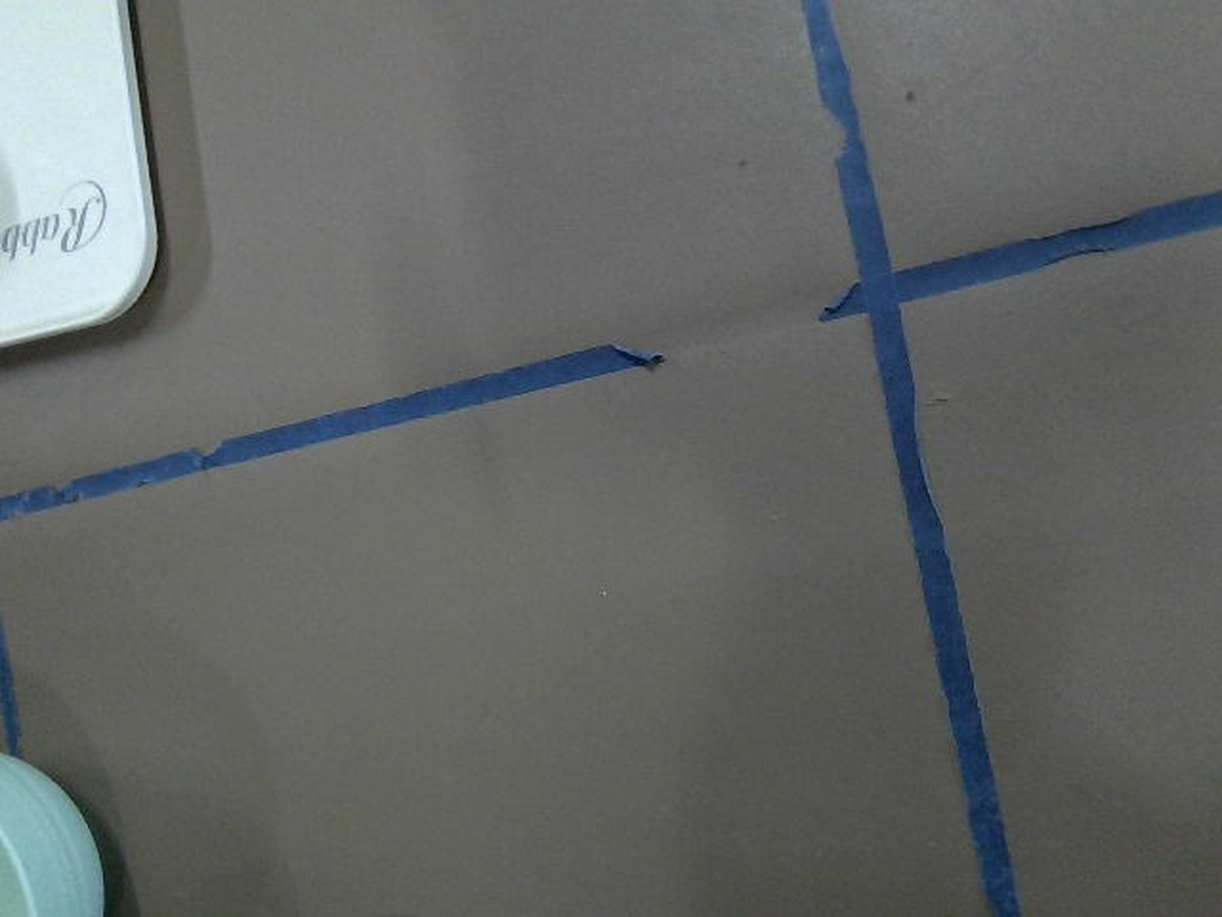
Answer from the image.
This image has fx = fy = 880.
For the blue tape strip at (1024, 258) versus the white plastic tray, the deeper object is the white plastic tray.
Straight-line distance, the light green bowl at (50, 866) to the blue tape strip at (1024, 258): 40 centimeters.
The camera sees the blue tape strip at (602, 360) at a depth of 31 centimeters.
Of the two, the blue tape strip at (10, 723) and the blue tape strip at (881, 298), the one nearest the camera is the blue tape strip at (881, 298).
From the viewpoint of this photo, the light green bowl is 33 centimeters away.
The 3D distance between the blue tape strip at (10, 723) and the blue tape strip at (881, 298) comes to 41 centimeters.
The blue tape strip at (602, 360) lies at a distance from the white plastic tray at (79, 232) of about 23 centimeters.
